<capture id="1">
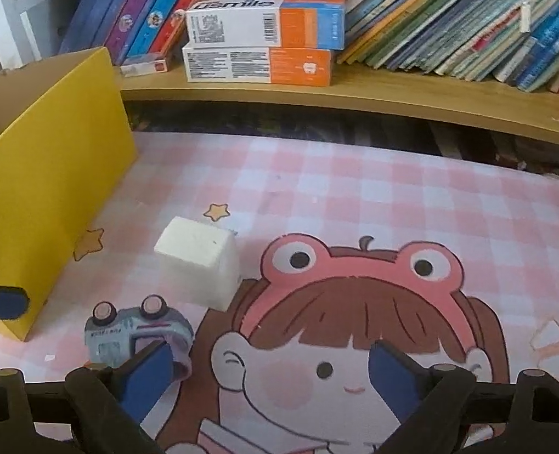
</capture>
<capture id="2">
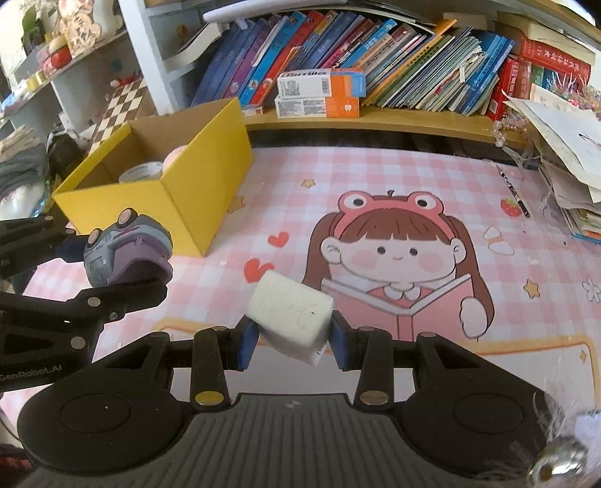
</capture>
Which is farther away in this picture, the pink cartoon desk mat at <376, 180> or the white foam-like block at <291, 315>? the pink cartoon desk mat
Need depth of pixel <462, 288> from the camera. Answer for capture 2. 251 mm
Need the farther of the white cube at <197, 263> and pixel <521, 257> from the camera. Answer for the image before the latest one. pixel <521, 257>
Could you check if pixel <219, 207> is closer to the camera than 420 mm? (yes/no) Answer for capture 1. yes
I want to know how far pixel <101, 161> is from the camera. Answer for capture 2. 379 mm
